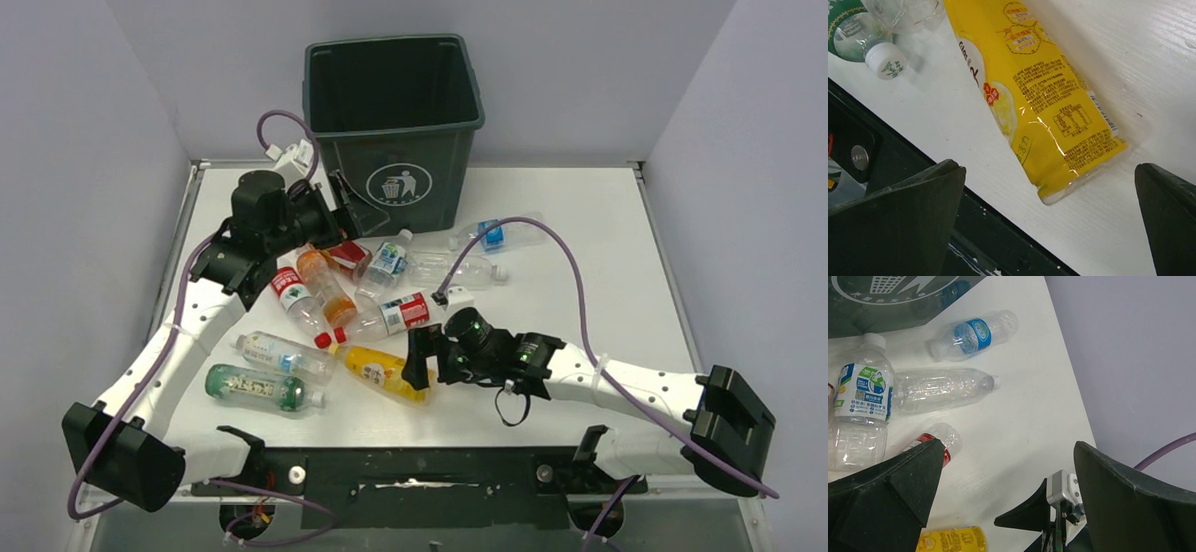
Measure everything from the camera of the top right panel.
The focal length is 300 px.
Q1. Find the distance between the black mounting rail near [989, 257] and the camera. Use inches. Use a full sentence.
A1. The range from the camera to the black mounting rail near [989, 257] is 12.1 inches.

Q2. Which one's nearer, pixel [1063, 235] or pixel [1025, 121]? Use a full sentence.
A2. Weighing pixel [1063, 235] against pixel [1025, 121] for camera distance, the nearer is pixel [1025, 121].

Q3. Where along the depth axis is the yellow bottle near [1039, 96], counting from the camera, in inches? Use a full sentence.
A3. The distance between the lens and the yellow bottle near [1039, 96] is 7.0 inches.

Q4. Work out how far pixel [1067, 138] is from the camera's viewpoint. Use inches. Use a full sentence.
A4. In camera coordinates, pixel [1067, 138] has a depth of 6.6 inches.

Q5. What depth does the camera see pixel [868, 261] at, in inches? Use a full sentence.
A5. Seen from the camera, pixel [868, 261] lies at a depth of 3.2 inches.

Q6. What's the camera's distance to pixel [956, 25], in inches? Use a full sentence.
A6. In camera coordinates, pixel [956, 25] has a depth of 8.5 inches.

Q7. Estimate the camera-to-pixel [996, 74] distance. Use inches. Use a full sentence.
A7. Measured from the camera, pixel [996, 74] is 7.5 inches away.

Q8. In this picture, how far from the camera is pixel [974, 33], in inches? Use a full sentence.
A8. From where the picture was taken, pixel [974, 33] is about 7.9 inches away.

